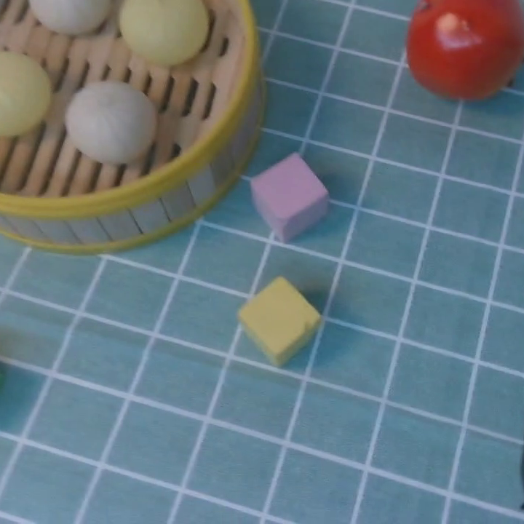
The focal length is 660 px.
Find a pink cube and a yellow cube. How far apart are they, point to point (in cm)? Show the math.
Pink cube: pixel (290, 191), depth: about 40.5 cm
Yellow cube: pixel (280, 319), depth: about 37.4 cm
Offset across the image: about 7.6 cm
Depth offset = 40.5 - 37.4 = 3.1 cm
Distance = sqrt(offset across the image^2 + depth offset^2) = sqrt(7.6^2 + 3.1^2) = 8.2 cm
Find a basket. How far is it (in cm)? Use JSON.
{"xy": [73, 204], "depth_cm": 36.7}
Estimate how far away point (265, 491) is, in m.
0.373
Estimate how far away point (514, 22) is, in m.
0.410
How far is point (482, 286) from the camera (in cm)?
42.1
